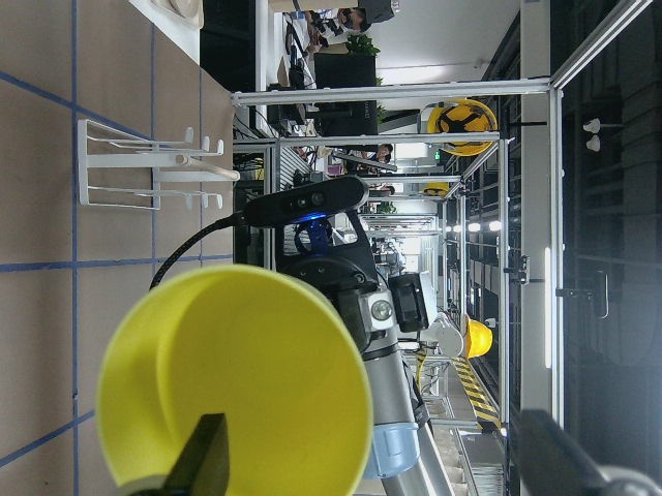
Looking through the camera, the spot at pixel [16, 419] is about 61.2 centimeters away.
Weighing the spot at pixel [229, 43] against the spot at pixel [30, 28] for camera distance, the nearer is the spot at pixel [30, 28].
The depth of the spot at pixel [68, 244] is 71.1 centimeters.
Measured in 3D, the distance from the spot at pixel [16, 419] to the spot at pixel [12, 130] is 36.9 centimeters.
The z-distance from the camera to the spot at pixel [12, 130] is 60.6 centimeters.
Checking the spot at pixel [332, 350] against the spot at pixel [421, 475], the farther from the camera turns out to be the spot at pixel [421, 475].
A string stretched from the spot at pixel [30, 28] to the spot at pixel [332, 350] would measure 70.2 centimeters.
